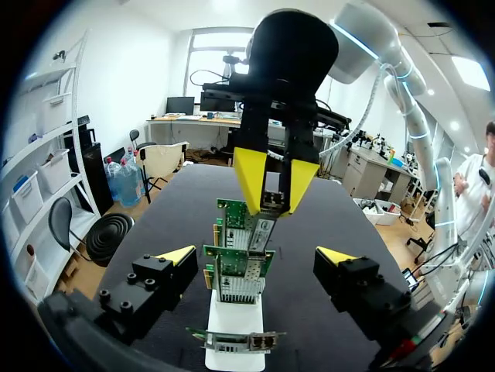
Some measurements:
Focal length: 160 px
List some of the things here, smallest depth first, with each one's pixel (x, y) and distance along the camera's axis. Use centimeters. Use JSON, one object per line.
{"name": "beige chair", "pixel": [156, 162], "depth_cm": 118.8}
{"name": "clear plastic water bottle", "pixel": [126, 179], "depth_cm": 126.4}
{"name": "white storage bin", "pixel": [373, 218], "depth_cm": 153.7}
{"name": "white storage bin", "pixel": [388, 218], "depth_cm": 160.9}
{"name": "black chair", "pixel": [134, 133], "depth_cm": 172.5}
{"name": "black computer monitor", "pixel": [206, 105], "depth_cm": 247.0}
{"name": "black computer monitor", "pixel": [174, 105], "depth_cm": 255.6}

